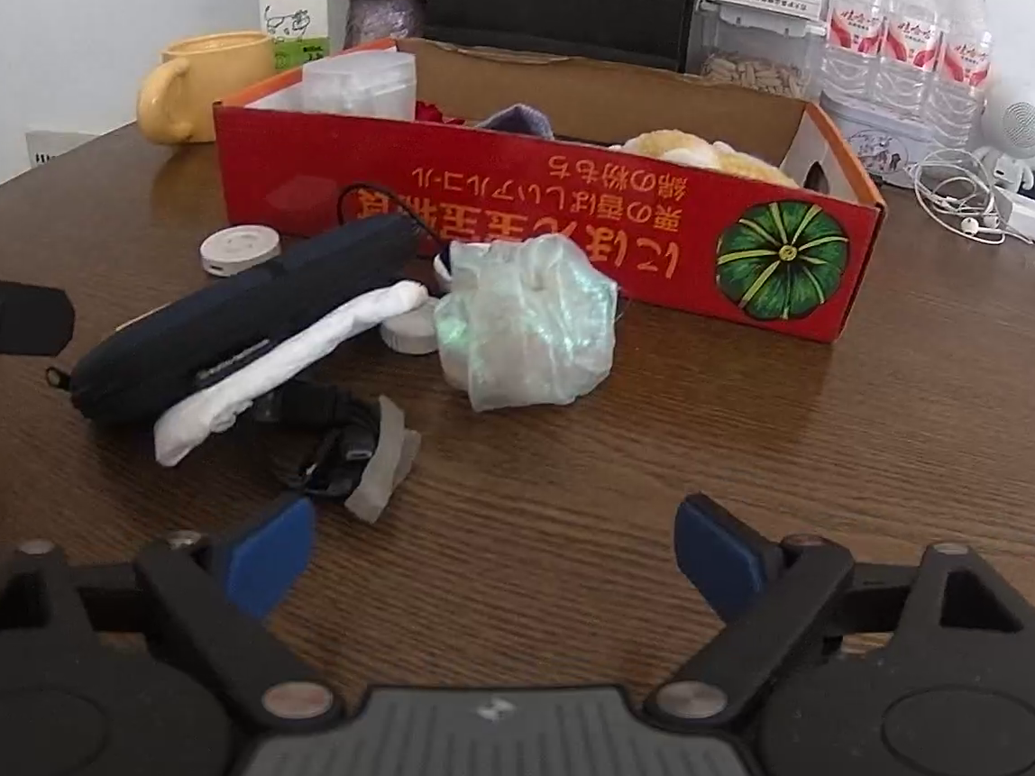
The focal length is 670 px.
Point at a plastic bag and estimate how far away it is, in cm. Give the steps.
Position in the image: (529, 314)
Edges: (437, 329), (615, 314)
Size in pixels = √((615 − 437)² + (329 − 314)²) = 179 px
Actual size ≈ 5.9 cm
Distance from the camera = focal length × actual size / size in pixels = 670 × 5.9 / 179 = 22.1 cm
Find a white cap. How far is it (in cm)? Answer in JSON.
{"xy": [249, 245], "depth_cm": 31.4}
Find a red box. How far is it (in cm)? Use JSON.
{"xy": [684, 237], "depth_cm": 28.0}
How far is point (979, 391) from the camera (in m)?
0.265
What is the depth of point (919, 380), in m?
0.269
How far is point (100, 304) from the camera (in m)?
0.281
